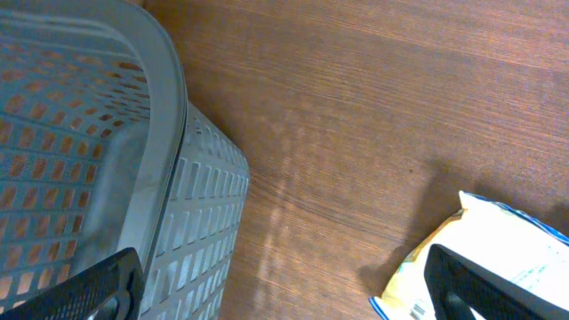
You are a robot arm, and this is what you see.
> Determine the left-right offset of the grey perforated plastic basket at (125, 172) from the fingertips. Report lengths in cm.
24.3 centimetres left.
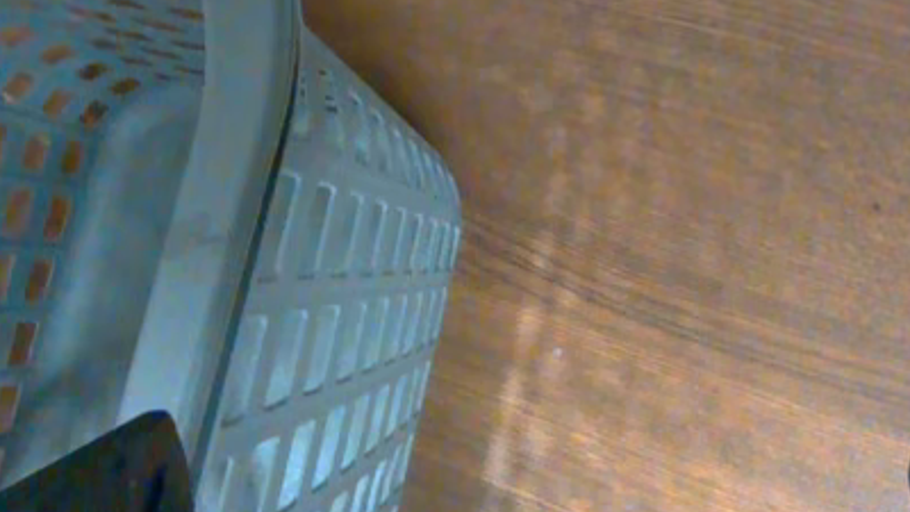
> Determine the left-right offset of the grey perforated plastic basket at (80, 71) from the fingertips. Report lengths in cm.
25.7 centimetres left.
